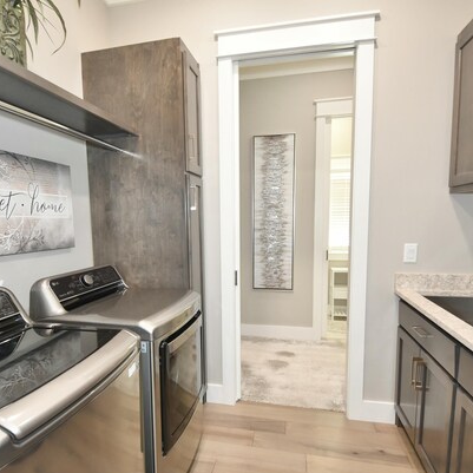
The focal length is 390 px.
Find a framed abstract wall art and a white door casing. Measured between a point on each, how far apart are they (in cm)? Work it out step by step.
Framed abstract wall art: pixel (273, 211), depth ~ 392.9 cm
White door casing: pixel (360, 182), depth ~ 242.3 cm
Gap in the image plane ~ 33.0 cm
Depth gap = 392.9 - 242.3 = 150.6 cm
Straight-line distance = sqrt(gap in the image plane**2 + depth gap**2) = sqrt(33.0**2 + 150.6**2) = 154.2 cm
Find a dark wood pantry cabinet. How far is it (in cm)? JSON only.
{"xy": [155, 169], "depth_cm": 238.1}
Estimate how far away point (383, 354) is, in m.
2.526
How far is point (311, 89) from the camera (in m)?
3.694
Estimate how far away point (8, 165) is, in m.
1.860
